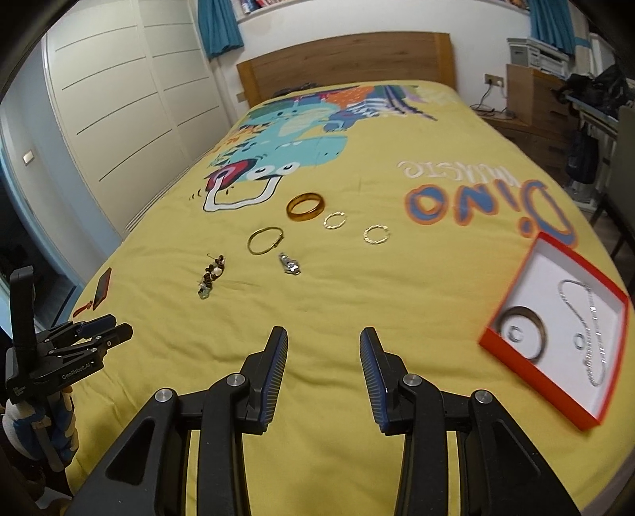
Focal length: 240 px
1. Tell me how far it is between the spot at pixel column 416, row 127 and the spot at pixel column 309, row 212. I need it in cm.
Roughly 60.0 cm.
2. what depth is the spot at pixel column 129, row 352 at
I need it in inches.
Roughly 12.7 in.
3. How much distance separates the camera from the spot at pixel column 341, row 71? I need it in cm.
Roughly 127.7 cm.
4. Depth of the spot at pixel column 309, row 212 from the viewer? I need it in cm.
Roughly 44.3 cm.
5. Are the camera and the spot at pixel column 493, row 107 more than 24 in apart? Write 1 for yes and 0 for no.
1
